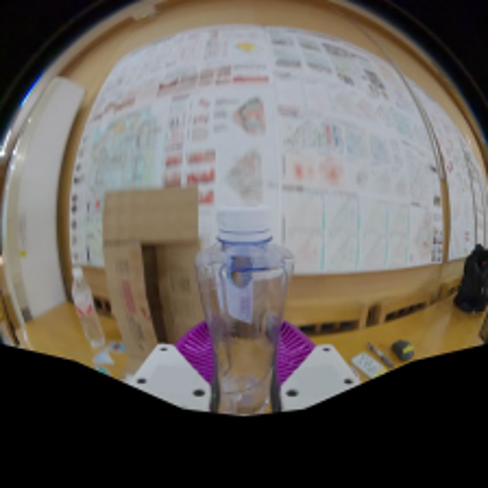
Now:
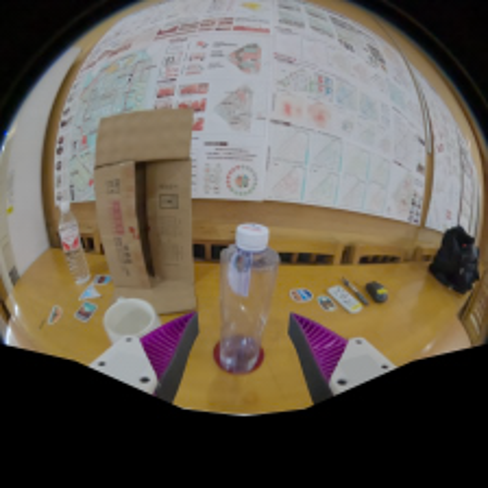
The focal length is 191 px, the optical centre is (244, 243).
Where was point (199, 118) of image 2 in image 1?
[209, 191]
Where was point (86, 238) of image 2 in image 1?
[103, 301]
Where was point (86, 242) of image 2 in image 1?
[103, 305]
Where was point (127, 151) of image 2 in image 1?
[133, 231]
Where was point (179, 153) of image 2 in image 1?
[187, 235]
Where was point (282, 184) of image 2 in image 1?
[300, 255]
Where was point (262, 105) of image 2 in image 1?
[272, 171]
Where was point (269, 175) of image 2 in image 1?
[285, 247]
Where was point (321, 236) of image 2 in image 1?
[345, 302]
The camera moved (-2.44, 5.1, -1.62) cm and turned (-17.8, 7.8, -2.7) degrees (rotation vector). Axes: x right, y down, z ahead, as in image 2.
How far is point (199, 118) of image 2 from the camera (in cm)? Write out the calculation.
In image 1: (209, 191)
Lens distortion: too large to triangulate
Depth ~ 43.7 cm
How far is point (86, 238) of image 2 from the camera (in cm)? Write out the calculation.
In image 1: (103, 301)
Lens distortion: too large to triangulate
Depth ~ 57.3 cm
